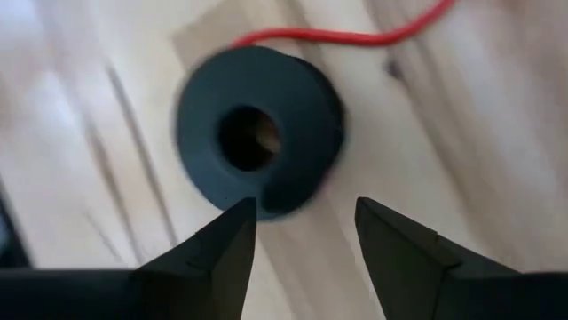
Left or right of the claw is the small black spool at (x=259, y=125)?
The answer is left.
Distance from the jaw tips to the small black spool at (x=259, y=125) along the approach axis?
Something like 3.8 cm.
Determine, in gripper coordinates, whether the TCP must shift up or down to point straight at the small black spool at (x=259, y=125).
Move up.
